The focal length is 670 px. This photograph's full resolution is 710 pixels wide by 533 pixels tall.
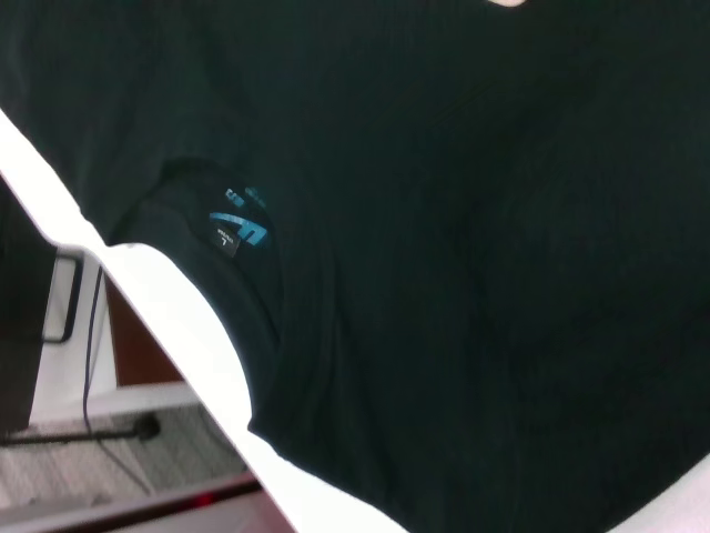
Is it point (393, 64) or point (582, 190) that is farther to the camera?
point (393, 64)

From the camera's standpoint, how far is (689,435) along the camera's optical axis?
23.5cm

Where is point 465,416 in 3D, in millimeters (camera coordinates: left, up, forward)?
(-42, -60, 272)

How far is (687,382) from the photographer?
237 mm

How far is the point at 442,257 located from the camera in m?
0.282

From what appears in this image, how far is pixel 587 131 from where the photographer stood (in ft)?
0.853

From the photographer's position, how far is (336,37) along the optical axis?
0.320m

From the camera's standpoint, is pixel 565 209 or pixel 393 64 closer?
pixel 565 209

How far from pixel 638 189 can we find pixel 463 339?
8.7 centimetres

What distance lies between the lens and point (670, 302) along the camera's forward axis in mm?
242

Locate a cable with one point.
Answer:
(87, 372)

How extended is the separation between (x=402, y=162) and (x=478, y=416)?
113 millimetres

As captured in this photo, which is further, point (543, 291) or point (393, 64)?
point (393, 64)

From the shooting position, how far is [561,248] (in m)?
0.258

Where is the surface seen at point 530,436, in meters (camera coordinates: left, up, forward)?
(-0.065, -0.064, 0.259)

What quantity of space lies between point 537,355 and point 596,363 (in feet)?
0.069

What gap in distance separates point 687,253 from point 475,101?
0.331 feet

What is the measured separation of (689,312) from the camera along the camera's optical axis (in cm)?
23.9
